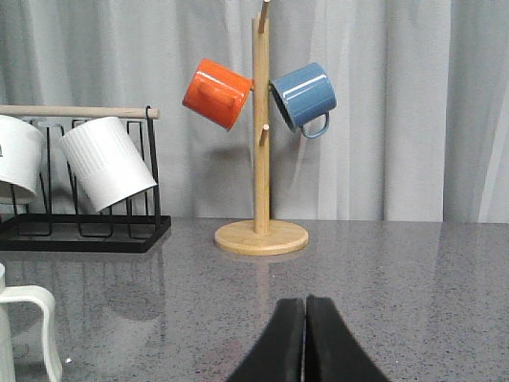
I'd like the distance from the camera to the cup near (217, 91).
about 59.5 cm
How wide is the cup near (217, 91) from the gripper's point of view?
about 6.9 cm
